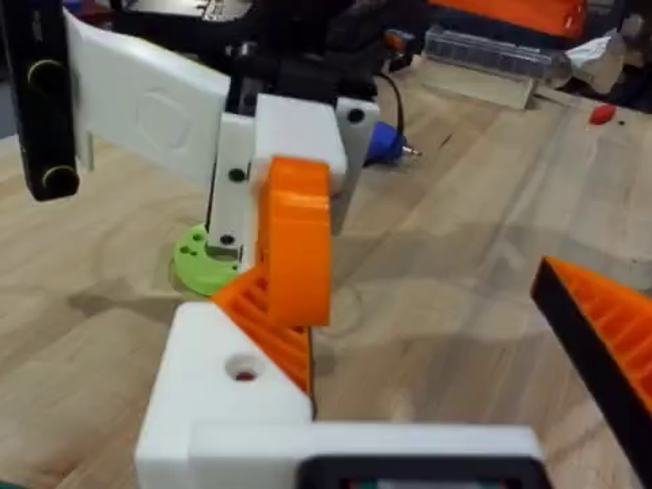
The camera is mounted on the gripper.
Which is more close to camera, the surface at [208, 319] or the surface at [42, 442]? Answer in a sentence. Between the surface at [42, 442] and the surface at [208, 319], the nearer to the camera turns out to be the surface at [208, 319].
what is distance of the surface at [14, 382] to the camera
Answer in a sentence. The surface at [14, 382] sits 32.2 cm from the camera.
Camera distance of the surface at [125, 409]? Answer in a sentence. From the lens, the surface at [125, 409] is about 31.4 cm away.
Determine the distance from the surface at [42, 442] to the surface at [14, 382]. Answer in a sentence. The surface at [42, 442] and the surface at [14, 382] sit about 5.5 cm from each other.
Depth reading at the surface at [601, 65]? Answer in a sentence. The distance between the camera and the surface at [601, 65] comes out to 89.6 cm.
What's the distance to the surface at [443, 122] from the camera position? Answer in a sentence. The scene depth at the surface at [443, 122] is 73.9 cm.
